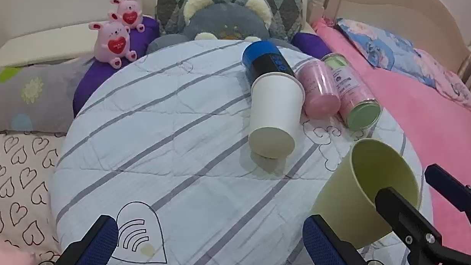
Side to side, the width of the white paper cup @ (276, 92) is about 2.3 inches.
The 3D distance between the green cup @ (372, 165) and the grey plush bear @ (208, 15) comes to 33.4 inches.
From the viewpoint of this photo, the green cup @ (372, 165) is 7.0 inches away.
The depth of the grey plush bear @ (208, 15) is 32.1 inches.
